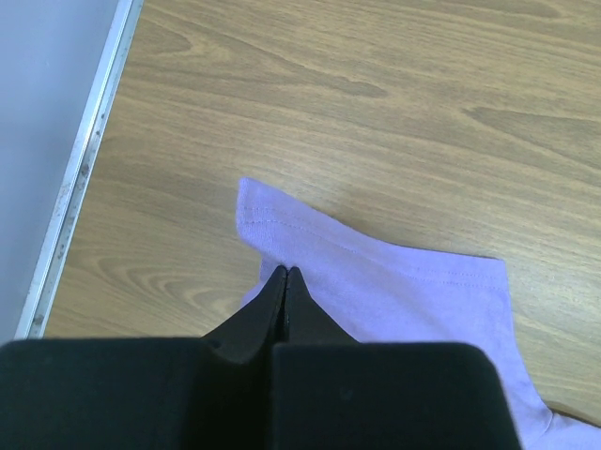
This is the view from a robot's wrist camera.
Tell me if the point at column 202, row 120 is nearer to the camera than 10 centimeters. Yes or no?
No
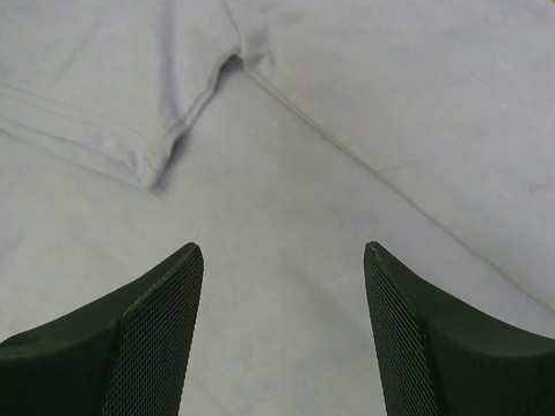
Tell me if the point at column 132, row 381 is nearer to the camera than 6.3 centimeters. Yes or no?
No
